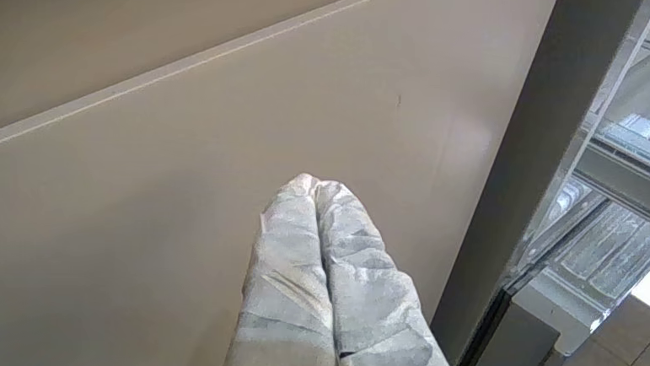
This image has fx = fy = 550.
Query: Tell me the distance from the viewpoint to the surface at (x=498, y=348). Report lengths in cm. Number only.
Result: 55.8
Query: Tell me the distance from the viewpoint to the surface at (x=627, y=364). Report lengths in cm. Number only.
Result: 124.2
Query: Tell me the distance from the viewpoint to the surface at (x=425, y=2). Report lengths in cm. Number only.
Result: 27.3
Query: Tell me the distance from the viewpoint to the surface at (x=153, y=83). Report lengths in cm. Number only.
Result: 18.7
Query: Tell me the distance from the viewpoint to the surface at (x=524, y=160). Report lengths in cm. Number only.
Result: 45.6
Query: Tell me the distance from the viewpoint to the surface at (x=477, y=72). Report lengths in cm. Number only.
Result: 35.1
